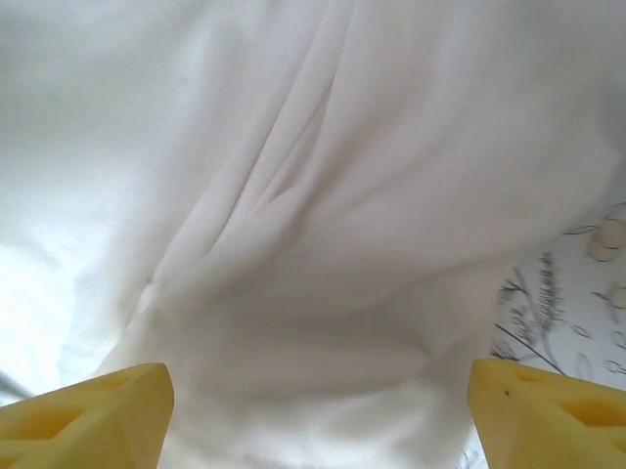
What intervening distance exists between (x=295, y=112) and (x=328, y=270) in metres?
0.048

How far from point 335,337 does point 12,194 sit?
112 millimetres

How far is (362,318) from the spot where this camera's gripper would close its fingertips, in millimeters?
28

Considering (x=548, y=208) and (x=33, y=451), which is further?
(x=548, y=208)

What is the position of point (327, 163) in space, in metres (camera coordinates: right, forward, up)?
(0.003, 0.111, 0.021)

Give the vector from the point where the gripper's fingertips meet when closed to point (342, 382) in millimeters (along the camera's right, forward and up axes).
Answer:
(7, 23, -10)

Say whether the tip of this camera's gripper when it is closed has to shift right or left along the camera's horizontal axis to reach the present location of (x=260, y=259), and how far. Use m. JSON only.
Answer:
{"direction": "left", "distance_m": 0.017}

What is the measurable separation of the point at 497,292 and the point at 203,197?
0.096 metres

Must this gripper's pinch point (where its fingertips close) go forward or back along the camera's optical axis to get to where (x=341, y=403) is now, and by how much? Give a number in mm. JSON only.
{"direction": "forward", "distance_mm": 24}

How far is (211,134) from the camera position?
0.115 m

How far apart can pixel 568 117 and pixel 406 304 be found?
72mm

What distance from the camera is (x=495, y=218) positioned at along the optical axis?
0.114 meters

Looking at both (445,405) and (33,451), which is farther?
(445,405)

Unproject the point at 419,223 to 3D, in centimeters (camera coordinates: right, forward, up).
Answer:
(3.0, 11.1, 0.3)

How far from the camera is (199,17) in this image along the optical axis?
0.359 ft

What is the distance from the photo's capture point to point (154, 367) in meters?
0.086

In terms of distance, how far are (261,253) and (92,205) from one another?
0.189 ft

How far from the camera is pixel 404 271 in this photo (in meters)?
0.113

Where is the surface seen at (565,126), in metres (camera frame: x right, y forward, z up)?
(0.073, 0.111, 0.032)

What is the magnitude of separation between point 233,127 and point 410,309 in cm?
7.7

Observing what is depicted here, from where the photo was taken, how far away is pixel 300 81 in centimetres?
11.2

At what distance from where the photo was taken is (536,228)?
11.5 centimetres

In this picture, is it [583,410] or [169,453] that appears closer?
[583,410]

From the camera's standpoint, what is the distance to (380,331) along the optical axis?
0.117 meters

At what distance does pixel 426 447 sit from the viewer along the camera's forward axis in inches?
4.61
